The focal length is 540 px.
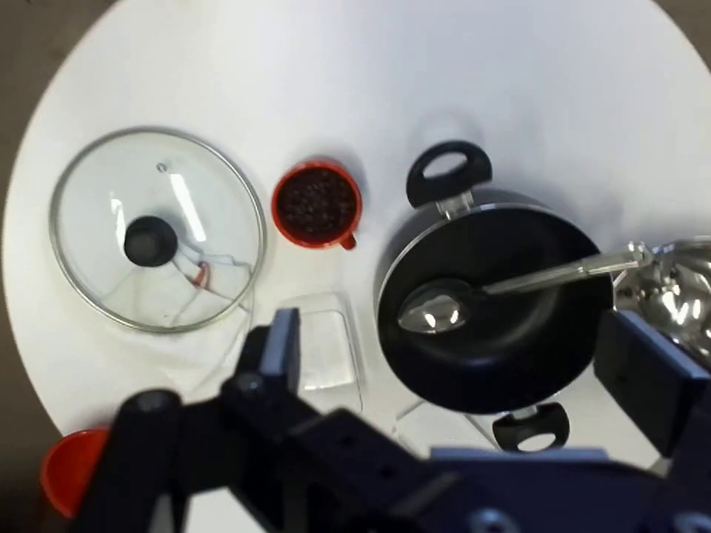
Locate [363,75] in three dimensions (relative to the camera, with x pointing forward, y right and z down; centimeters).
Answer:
(57.7, 0.8, -20.2)

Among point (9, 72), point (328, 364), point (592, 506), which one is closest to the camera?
point (592, 506)

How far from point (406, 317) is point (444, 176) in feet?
0.598

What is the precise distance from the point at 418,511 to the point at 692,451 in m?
0.051

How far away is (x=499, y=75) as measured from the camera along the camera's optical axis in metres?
0.577

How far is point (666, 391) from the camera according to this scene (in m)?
0.132

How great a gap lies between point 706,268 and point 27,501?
7.134 ft

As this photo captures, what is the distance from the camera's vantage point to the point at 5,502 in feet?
6.213

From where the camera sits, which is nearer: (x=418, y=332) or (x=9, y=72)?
(x=418, y=332)

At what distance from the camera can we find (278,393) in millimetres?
112

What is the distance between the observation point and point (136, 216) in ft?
2.072

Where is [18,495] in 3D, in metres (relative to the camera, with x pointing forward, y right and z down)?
(1.882, -1.185, 0.805)

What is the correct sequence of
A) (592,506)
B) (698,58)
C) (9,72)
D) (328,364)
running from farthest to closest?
(9,72) → (328,364) → (698,58) → (592,506)

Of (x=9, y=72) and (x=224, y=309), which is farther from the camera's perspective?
(x=9, y=72)

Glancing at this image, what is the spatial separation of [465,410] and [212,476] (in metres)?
0.517

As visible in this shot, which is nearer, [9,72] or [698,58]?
[698,58]

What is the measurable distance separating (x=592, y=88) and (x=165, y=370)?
605mm

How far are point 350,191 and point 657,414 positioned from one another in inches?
18.01

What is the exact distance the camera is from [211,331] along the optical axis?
0.678m

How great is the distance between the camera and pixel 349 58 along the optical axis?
570mm

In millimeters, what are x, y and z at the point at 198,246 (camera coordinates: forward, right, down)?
(641, -187, -23)

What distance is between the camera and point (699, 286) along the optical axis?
60.9cm

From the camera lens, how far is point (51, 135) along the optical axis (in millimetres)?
599
